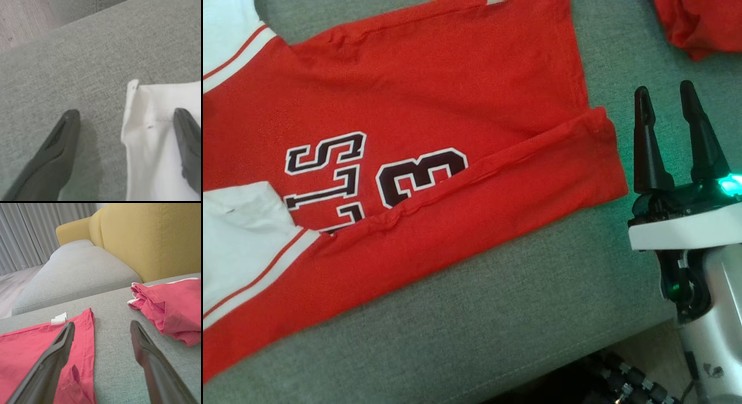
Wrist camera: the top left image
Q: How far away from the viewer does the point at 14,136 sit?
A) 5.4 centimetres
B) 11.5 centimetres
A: B
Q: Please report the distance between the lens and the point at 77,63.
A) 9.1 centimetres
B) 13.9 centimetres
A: B
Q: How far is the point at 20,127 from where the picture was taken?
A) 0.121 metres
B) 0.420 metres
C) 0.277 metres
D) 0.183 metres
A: A
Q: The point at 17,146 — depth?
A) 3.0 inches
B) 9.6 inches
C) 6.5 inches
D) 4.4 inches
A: D
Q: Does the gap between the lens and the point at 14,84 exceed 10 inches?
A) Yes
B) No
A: B
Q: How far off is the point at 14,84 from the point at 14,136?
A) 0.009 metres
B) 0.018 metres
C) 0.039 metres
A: C
